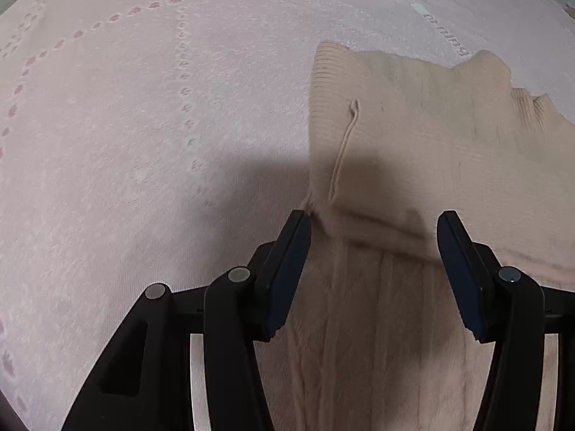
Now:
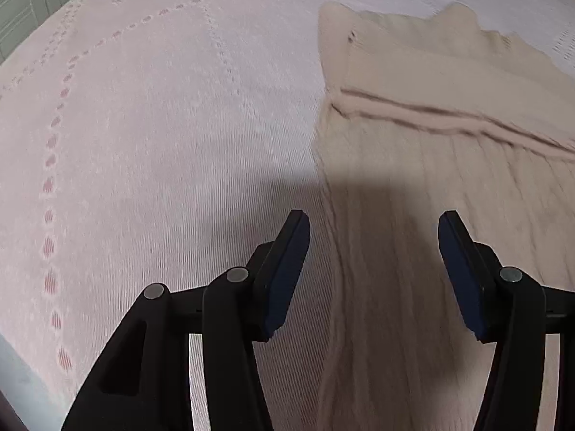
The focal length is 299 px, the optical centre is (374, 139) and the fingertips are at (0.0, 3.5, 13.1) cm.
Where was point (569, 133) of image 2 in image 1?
out of view
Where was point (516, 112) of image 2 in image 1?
[542, 231]
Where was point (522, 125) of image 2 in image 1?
[545, 252]
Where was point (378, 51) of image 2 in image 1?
[385, 132]
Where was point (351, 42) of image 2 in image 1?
[352, 118]
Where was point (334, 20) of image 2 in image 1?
[334, 74]
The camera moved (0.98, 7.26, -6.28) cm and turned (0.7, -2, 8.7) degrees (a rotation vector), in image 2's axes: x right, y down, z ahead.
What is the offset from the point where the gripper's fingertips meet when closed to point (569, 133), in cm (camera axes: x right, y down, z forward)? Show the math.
In image 1: out of view, so can't triangulate
Estimated depth ≈ 23.9 cm
Right of the camera ≈ 18.5 cm
Down from the camera ≈ -0.6 cm
Offset = (right, down, depth) − fingertips = (18.5, -0.6, 23.9) − (0.0, 3.5, 13.1) = (18.5, -4.1, 10.8) cm
Would the fingertips close on that exact spot? no
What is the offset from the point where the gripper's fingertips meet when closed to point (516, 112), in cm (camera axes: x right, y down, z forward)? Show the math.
In image 1: (542, 231)
Lens distortion: too large to triangulate
Estimated depth ≈ 23.8 cm
Right of the camera ≈ 12.3 cm
Down from the camera ≈ -2.4 cm
Offset = (right, down, depth) − fingertips = (12.3, -2.4, 23.8) − (0.0, 3.5, 13.1) = (12.3, -5.9, 10.7) cm
Would the fingertips close on that exact spot? no
